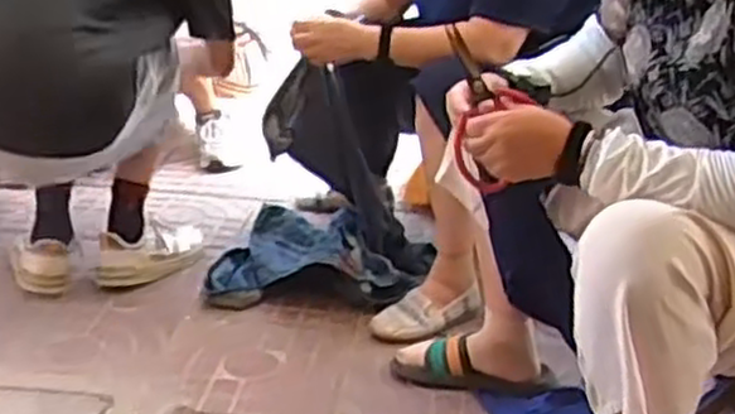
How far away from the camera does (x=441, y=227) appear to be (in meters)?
1.714

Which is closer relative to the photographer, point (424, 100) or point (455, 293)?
point (424, 100)

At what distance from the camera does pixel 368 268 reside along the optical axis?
1776 millimetres

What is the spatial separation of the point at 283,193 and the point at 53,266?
0.638 metres

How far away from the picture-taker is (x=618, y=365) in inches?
35.75

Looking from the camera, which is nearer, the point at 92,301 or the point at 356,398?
the point at 356,398

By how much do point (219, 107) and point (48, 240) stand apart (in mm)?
792

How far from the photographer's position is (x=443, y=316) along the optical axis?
1.717 m

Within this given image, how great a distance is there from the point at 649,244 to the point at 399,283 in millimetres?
921

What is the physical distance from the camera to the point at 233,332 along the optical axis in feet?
5.548

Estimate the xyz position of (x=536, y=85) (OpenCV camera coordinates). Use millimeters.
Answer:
(217, -155, 1151)

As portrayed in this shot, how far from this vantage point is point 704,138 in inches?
39.79

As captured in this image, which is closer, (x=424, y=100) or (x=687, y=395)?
(x=687, y=395)

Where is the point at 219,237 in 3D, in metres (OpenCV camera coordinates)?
(-0.318, 0.070, 2.024)

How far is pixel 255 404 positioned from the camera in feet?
4.811

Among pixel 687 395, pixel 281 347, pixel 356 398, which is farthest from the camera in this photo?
pixel 281 347

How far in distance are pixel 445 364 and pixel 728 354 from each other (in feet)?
2.122

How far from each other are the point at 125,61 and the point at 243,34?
985mm

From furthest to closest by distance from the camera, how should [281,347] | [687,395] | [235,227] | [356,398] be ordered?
[235,227], [281,347], [356,398], [687,395]

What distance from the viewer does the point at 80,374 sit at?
1.531 metres

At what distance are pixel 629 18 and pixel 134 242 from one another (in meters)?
1.066

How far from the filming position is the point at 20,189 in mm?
2208

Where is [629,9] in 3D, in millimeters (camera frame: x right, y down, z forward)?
(344, -258, 1170)
